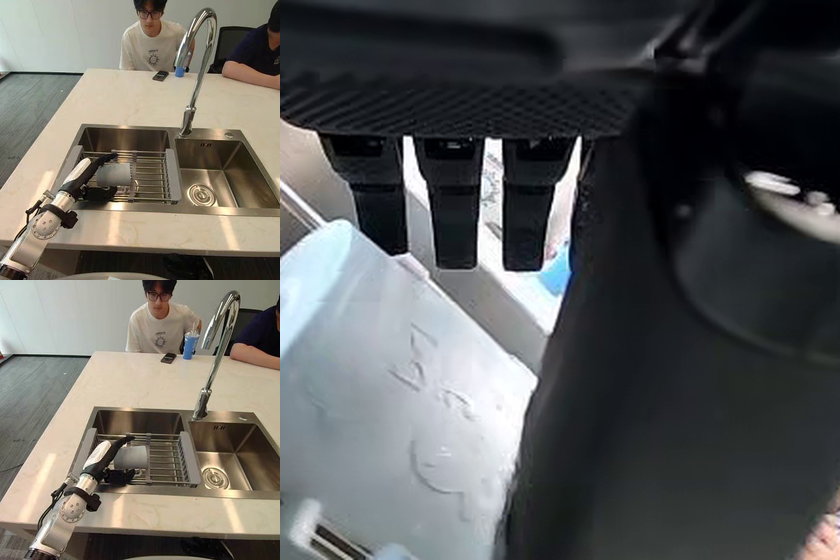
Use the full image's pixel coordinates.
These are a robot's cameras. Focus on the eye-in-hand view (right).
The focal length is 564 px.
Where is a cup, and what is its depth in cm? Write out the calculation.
Pixel: (341, 388)
Edge pixels: (324, 514), (449, 299)
Apparent span = √((449 − 324)² + (514 − 299)²) = 249 px
Physical span ≈ 5.5 cm
Depth = focal length × physical span / apparent span = 564 × 5.5 / 249 = 12.5 cm
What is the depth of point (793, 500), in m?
0.061
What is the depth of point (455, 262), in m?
0.178
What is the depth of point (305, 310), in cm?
11.4
